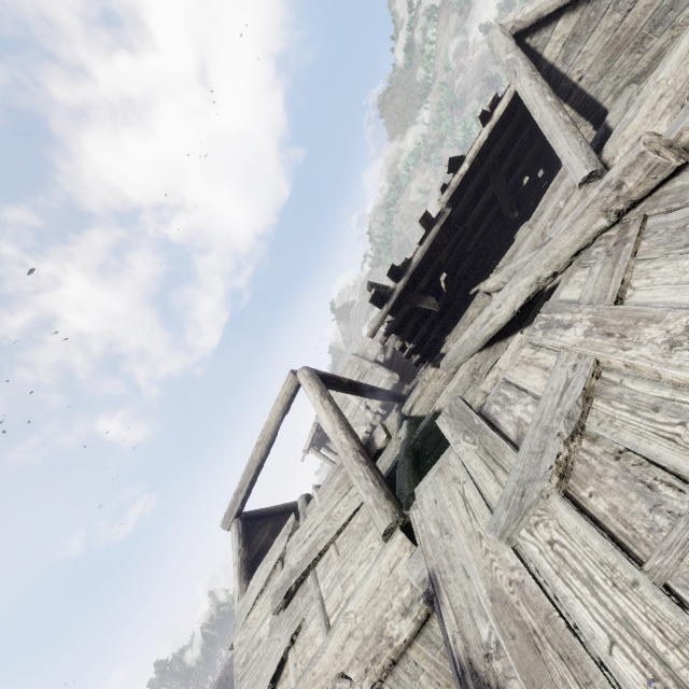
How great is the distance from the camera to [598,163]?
5.81 m

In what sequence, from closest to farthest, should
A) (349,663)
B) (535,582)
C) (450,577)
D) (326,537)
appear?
(535,582) < (450,577) < (349,663) < (326,537)

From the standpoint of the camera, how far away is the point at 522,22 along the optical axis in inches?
285

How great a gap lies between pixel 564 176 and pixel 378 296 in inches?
247

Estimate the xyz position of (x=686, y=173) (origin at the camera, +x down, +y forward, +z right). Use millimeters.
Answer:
(-1532, 3094, 3070)

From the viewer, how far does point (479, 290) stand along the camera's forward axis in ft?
35.9

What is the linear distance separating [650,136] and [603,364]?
2.25 metres

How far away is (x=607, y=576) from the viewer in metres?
1.90

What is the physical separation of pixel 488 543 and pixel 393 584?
211 centimetres

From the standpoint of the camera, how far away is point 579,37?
278 inches

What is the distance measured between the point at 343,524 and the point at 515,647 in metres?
3.55

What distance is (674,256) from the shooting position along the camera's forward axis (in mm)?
2740

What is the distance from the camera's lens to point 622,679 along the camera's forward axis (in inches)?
64.7

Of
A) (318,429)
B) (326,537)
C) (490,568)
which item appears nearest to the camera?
(490,568)

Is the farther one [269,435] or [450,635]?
[269,435]

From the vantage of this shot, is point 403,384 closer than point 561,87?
No

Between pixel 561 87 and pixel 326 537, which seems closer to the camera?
pixel 326 537

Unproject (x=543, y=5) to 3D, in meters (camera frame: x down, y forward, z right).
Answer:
(-6.64, 6.76, 3.90)

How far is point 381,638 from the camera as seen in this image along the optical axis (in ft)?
14.1

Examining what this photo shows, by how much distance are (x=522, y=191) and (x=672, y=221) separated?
8.56 m

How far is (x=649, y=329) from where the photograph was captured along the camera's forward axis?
2443 mm

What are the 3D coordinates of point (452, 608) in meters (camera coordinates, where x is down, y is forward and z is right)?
(2.19, 2.85, 0.90)

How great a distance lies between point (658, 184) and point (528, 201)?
30.2 feet
